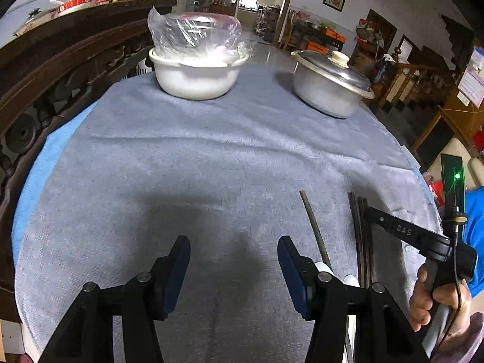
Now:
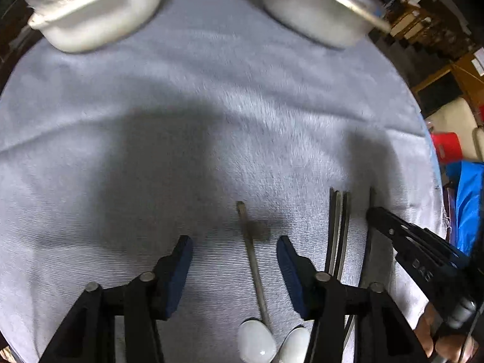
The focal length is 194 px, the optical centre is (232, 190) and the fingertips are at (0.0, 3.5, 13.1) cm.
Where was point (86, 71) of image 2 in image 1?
[193, 111]
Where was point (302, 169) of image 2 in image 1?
[330, 181]
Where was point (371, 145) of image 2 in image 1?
[370, 174]
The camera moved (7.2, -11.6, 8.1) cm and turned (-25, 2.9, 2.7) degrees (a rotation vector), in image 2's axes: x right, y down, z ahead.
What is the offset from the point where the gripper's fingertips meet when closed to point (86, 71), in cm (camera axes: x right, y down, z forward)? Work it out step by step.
Same point in image 1: (193, 111)
Lens distortion: too large to triangulate
Depth by eye ≈ 13.6 cm
Right of the camera ≈ -15.9 cm
Down from the camera ≈ -13.0 cm
Offset = (right, down, depth) − fingertips = (-15.9, -13.0, 13.6) − (0.0, 3.5, 13.1) = (-15.9, -16.5, 0.5) cm
Between the fingers? no
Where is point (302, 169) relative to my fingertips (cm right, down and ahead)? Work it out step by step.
Same point in image 1: (330, 181)
Lens distortion: small
With the camera's turn undone = (330, 181) rotated by (25, -2.9, -2.7) degrees = (327, 85)
Parallax in y = 85 − 169 = -84 px
Pixels from centre = 85 − 190 = -105 px
Depth = (focal length × move down − pixels from centre × move ahead) / parallax = (194 × (-11.6) − (-105) × 8.1) / (-84) = (-2250.4 − (-850.5)) / (-84) = -1399.9 / (-84) = 16.7 cm
Right of the camera ≈ 6.3 cm
Down from the camera ≈ -1.8 cm
Offset = (right, down, depth) − fingertips = (6.3, -1.8, 16.7) − (0.0, 3.5, 13.1) = (6.3, -5.3, 3.6) cm
Between the fingers? no
